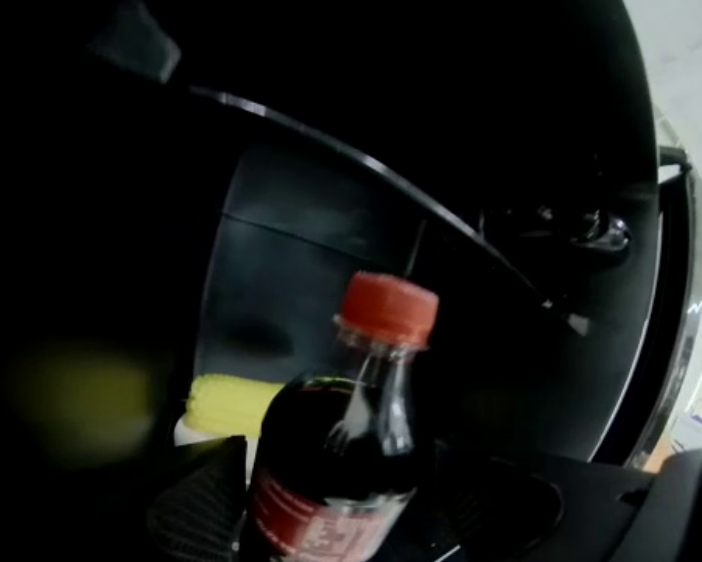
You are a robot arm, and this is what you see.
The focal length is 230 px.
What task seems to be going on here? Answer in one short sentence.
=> A gripper seems to be picking up or placing a bottle inside a dark space.
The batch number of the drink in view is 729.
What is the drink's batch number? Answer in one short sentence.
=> The drink's batch number is 729.
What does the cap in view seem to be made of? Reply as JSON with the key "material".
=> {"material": "plastic"}
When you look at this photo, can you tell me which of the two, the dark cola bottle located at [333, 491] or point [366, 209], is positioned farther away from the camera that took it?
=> point [366, 209]
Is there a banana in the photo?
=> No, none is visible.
